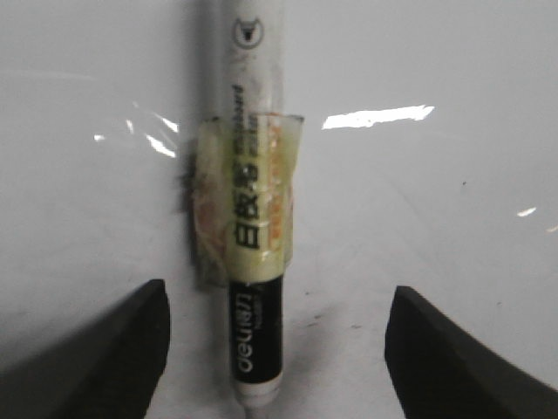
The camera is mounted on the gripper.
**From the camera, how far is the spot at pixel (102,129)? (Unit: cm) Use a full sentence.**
The range from the camera to the spot at pixel (102,129) is 10.2 cm.

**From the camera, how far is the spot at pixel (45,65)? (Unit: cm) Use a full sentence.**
The range from the camera to the spot at pixel (45,65) is 9.5 cm.

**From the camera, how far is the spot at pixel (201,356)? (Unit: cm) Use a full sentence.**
The range from the camera to the spot at pixel (201,356) is 12.6 cm.

